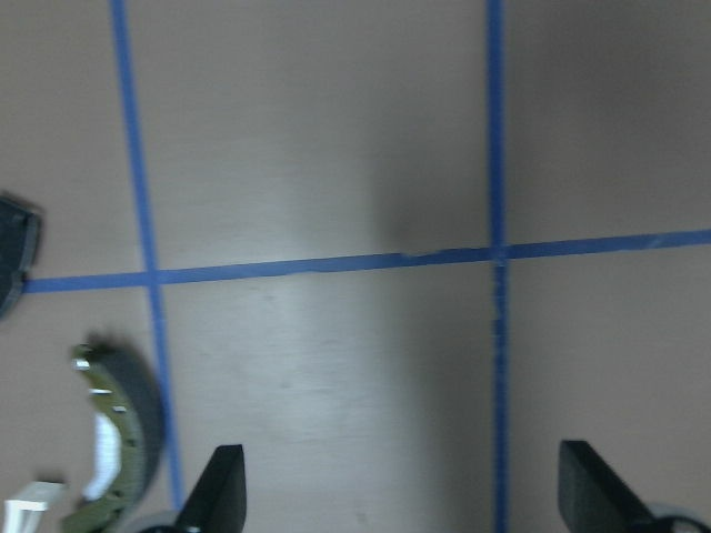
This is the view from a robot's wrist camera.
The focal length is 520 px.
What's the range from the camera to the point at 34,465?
Around 15.4 inches.
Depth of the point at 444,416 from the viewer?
Estimated at 14.7 inches.
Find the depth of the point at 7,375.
It's about 14.9 inches away.
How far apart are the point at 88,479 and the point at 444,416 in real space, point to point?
The distance is about 10.8 inches.
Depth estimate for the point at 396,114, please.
Approximately 13.3 inches.
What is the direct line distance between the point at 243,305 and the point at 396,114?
Best guess: 6.6 inches.
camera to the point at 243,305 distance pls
Somewhere near 14.3 inches.
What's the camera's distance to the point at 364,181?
About 13.6 inches.
